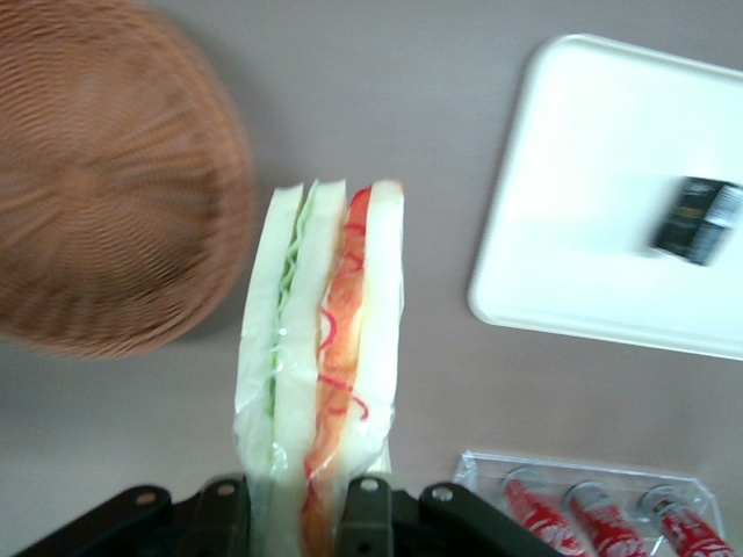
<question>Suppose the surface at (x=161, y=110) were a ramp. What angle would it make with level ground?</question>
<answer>2°</answer>
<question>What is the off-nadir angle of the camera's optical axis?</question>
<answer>20°</answer>
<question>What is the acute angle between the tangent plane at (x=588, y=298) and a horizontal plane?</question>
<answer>0°</answer>
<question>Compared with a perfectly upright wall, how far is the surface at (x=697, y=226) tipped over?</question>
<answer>4°</answer>
